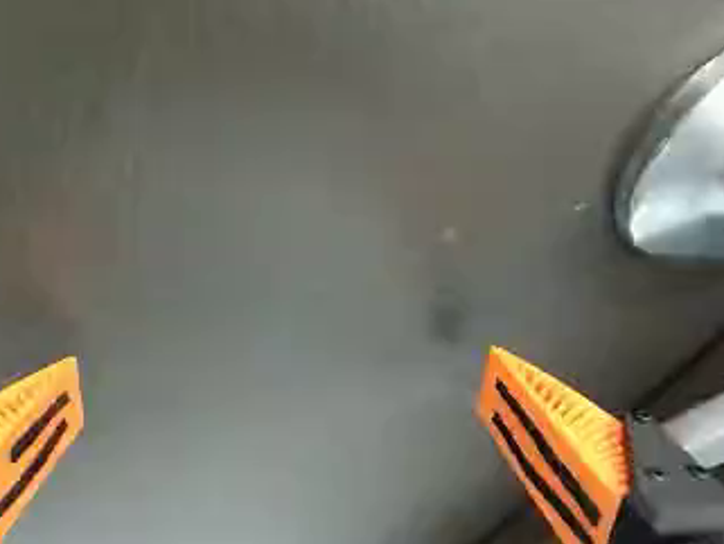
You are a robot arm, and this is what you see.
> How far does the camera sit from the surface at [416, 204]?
Looks like 14.9 cm.
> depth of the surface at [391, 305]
Its depth is about 17.3 cm.
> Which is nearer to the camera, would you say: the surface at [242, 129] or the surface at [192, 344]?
the surface at [242, 129]
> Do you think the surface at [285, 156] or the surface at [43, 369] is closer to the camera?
The surface at [285, 156], it seems.
